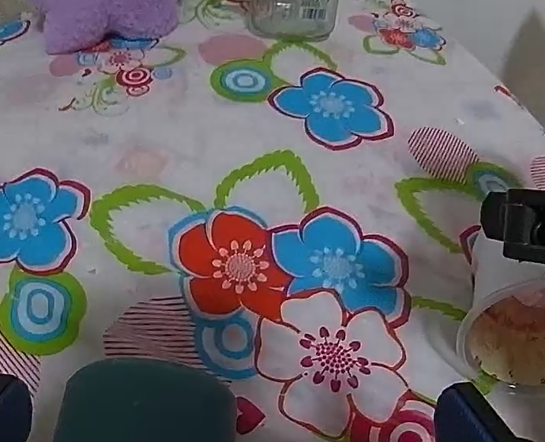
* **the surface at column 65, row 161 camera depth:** 28.4 cm
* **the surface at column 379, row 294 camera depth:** 23.8 cm
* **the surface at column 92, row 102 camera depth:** 32.6 cm
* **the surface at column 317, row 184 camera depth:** 28.5 cm
